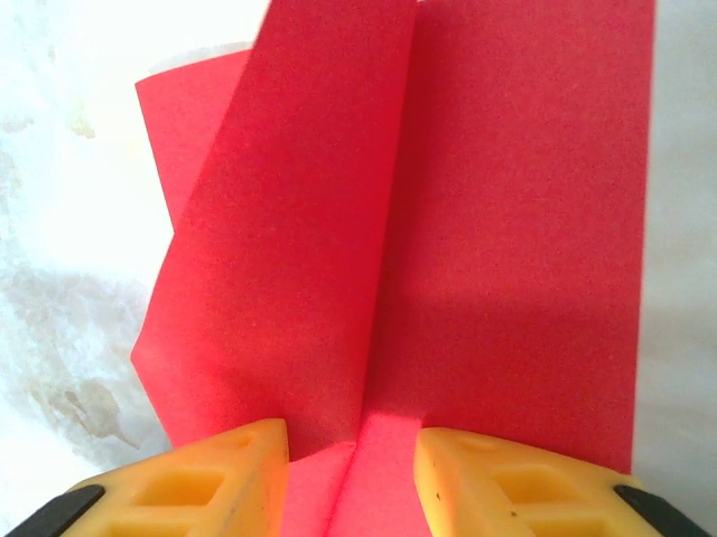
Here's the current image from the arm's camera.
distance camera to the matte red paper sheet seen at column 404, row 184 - 74 mm.
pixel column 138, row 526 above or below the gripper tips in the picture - Below.
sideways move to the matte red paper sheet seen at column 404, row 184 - Right: 7 mm.
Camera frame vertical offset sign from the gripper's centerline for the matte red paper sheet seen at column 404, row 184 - Up.
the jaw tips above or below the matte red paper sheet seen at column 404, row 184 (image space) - Below.
